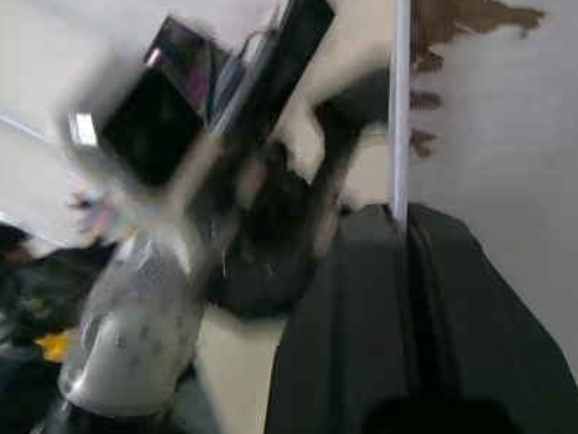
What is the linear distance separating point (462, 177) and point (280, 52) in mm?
123

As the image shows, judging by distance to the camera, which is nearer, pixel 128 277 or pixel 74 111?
pixel 74 111

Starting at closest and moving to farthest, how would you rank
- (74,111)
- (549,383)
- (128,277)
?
1. (549,383)
2. (74,111)
3. (128,277)

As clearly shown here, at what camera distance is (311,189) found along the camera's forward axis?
208 millimetres

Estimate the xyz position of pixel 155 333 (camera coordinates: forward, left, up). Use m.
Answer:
(0.286, 0.063, -0.055)

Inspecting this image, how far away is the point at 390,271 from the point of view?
0.238ft

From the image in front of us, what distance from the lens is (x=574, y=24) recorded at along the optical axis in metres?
0.108

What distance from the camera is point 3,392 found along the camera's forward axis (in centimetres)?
95.5

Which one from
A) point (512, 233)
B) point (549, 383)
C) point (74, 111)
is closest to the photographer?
point (549, 383)

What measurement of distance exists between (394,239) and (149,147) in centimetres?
13.7

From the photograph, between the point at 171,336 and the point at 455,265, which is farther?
the point at 171,336

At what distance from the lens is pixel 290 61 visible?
0.216 metres

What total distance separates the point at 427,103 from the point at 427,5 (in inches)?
0.84

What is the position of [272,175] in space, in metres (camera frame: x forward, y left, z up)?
(0.207, 0.005, 0.015)

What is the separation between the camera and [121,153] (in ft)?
0.635

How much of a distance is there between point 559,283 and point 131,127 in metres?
0.142

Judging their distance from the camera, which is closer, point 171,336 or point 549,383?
point 549,383

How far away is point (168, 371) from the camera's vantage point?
0.295 metres

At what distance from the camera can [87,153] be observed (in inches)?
7.54

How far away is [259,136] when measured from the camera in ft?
0.691

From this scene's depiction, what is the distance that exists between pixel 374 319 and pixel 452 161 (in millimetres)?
55

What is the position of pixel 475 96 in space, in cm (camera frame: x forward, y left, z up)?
(11.1, -3.7, 2.4)

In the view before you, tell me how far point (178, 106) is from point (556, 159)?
13.5 cm
